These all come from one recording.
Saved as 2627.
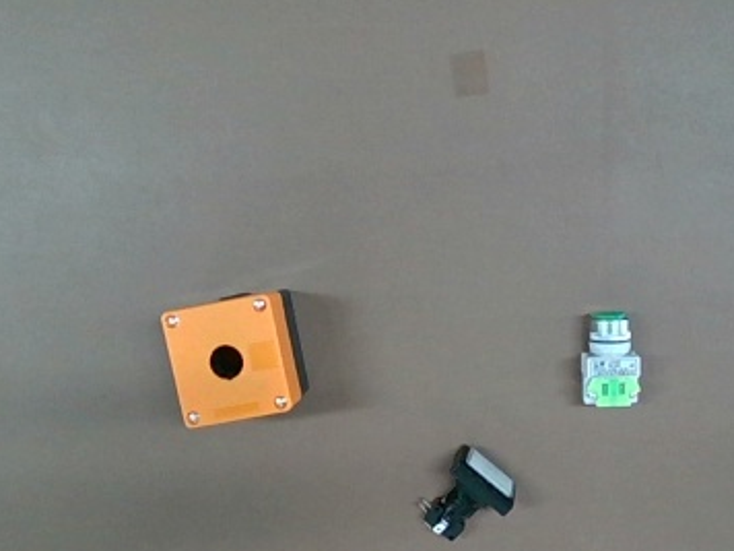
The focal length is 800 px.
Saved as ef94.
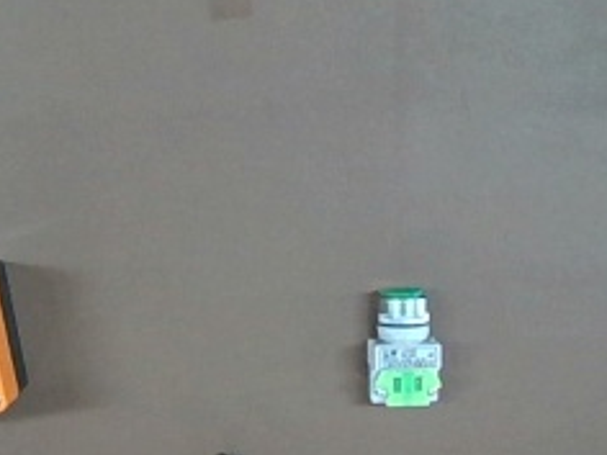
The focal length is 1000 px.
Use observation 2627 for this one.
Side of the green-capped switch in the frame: right.
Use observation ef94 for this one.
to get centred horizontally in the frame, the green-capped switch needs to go left.
